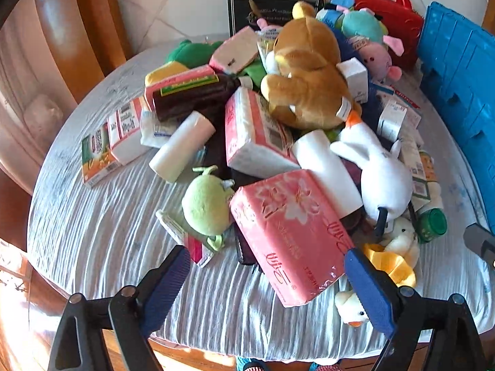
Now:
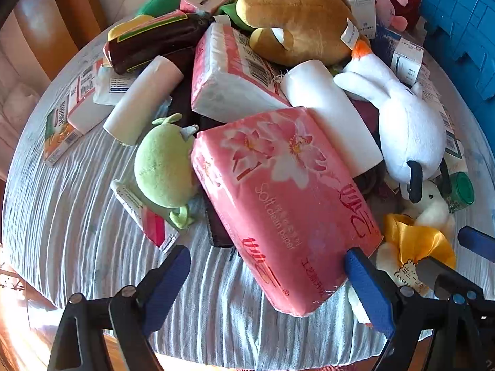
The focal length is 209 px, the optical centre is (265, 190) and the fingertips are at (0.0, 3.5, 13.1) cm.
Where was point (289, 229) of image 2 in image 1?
[295, 248]
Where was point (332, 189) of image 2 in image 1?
[322, 225]
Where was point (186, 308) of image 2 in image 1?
[215, 309]
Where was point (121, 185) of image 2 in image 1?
[165, 215]
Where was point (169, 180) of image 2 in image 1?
[213, 217]
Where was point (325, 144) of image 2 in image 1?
[319, 195]
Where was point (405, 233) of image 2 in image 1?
[373, 257]
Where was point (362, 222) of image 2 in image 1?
[344, 246]
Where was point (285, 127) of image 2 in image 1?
[292, 185]
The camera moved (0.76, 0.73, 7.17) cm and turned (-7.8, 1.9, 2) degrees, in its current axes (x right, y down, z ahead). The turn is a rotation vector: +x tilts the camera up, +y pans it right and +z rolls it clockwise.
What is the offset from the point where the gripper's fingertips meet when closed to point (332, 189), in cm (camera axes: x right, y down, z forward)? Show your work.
In image 1: (322, 225)
Lens distortion: small
Without the rotation = (322, 225) rotated by (7.8, -1.9, -2) degrees = (315, 194)
Shift in x = 315 − 332 = -17 px
Pixels from centre = 315 − 265 = 50 px
Depth = (focal length × move right − pixels from centre × move ahead) ÷ shift = (209 × 0.76 − 50 × 7.17) ÷ (-17) = (158.84 − 358.5) ÷ (-17) = -199.66 ÷ (-17) = 11.7 cm
Right of the camera ≈ 3.9 cm
Down from the camera ≈ -0.1 cm
From the fingertips = (right, down, depth) − fingertips = (3.9, -0.1, 11.7) − (0.0, 3.5, 13.1) = (3.9, -3.6, -1.4) cm
If I closed now, would that point be between the fingertips? no
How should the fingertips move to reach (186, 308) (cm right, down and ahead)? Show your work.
In image 1: (215, 309)
Lens distortion: large, but it has little effect on this depth
Without the rotation = (215, 309) rotated by (7.8, -1.9, -2) degrees = (215, 276)
Shift in y = 276 − 308 = -32 px
Pixels from centre = 276 − 190 = 86 px
Depth = (focal length × move down − pixels from centre × move ahead) ÷ shift = (209 × 0.73 − 86 × 7.17) ÷ (-32) = (152.57 − 616.62) ÷ (-32) = -464.05 ÷ (-32) = 14.5 cm
Right of the camera ≈ -6.6 cm
Down from the camera ≈ 9.8 cm
From the fingertips = (right, down, depth) − fingertips = (-6.6, 9.8, 14.5) − (0.0, 3.5, 13.1) = (-6.6, 6.3, 1.4) cm
If I closed now, would that point be between the fingertips? no
